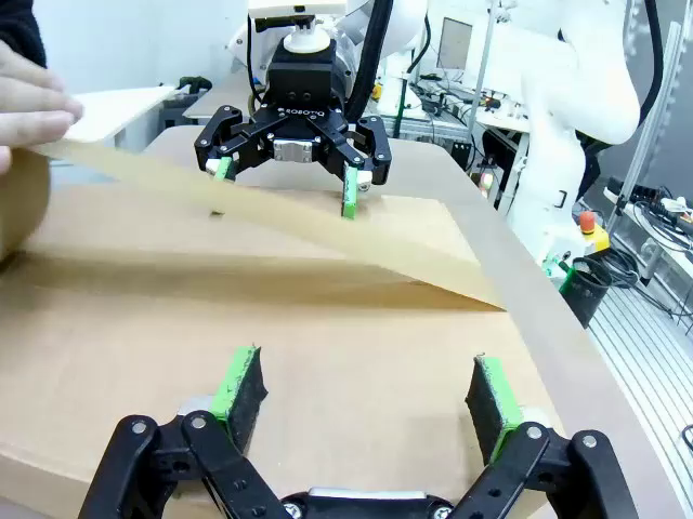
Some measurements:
| 3D dist the point at <558, 359> to the point at <164, 104> | 2.8 m. |
| depth reading for the point at <389, 67> | 1.5 m. |
| nearest to cam (the point at <486, 181>|the point at <558, 359>) | The point at <558, 359>. |
| camera range to the point at <166, 144> | 0.7 m. |
| farther object (the point at <478, 134> | the point at <164, 104>) | The point at <164, 104>. |
| the point at <350, 290> depth estimate | 0.2 m. |
